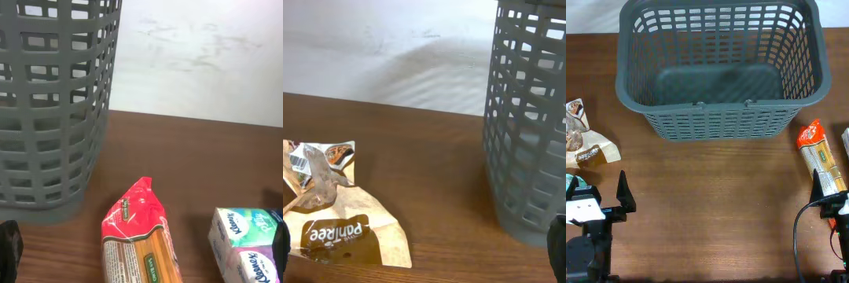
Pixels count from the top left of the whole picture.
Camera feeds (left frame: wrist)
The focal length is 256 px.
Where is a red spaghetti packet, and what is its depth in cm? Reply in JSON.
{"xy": [143, 235], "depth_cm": 24.9}
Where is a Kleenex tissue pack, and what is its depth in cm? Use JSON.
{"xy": [244, 244], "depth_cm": 23.2}
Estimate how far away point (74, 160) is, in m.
0.270
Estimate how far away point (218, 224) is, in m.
0.265
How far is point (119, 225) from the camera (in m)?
0.257
